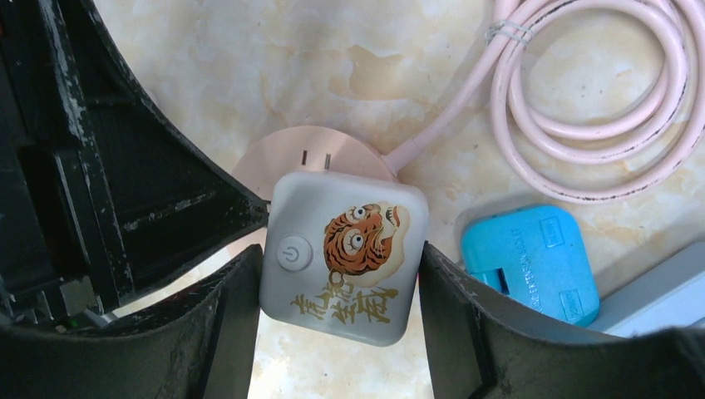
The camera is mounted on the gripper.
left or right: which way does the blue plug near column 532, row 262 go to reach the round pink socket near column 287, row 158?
left
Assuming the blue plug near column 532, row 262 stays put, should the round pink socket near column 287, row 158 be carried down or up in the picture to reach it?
down
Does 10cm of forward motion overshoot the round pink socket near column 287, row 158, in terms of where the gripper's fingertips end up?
yes
